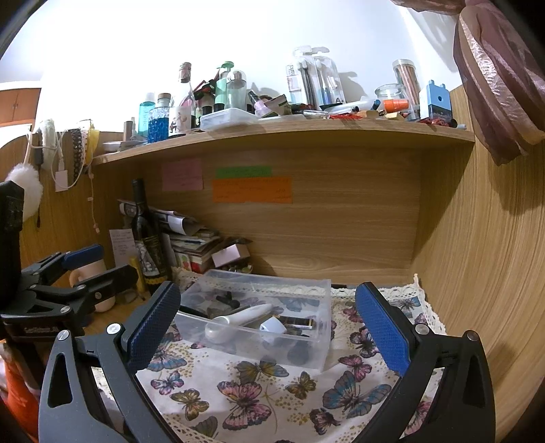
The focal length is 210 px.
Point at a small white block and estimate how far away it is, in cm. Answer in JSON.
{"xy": [272, 325], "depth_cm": 31.9}
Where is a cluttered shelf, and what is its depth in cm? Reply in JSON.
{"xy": [272, 131], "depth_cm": 25.5}
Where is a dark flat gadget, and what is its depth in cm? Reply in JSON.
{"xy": [296, 322], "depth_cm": 35.6}
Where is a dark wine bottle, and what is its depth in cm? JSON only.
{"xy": [146, 239], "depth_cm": 40.3}
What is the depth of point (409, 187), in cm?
40.3
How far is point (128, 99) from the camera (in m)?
0.563
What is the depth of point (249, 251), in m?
0.556
